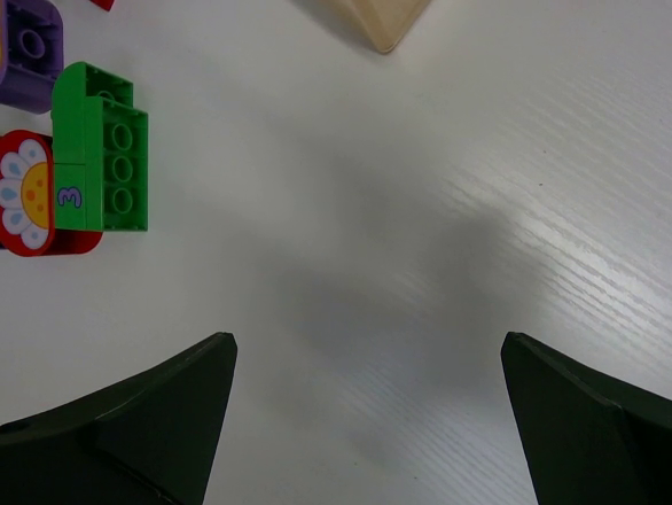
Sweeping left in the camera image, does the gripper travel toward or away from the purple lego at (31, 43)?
toward
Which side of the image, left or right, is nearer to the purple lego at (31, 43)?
left
